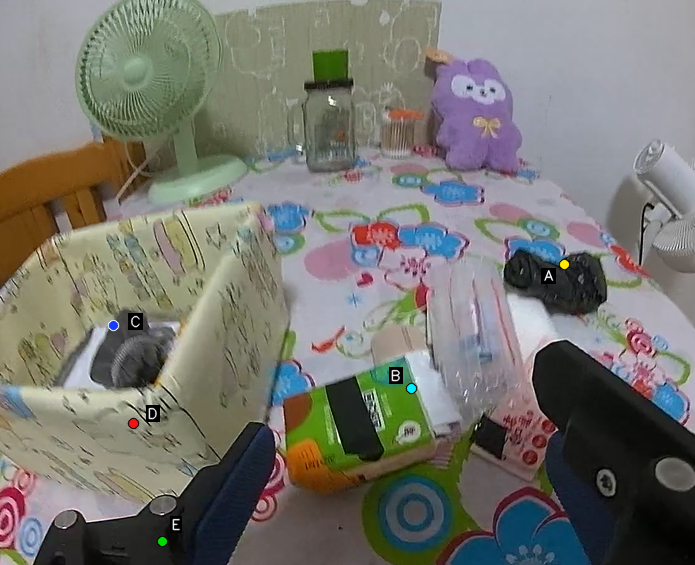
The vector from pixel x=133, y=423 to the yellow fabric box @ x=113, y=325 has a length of 143 millimeters.
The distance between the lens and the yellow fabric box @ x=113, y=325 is 225 millimeters.
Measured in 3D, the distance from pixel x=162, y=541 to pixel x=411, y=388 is 139 millimeters.
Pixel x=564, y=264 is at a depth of 274 millimeters.
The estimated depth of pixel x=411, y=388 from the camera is 179 millimeters.
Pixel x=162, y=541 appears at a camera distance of 60 millimeters.
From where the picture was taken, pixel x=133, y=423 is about 112 millimeters away.
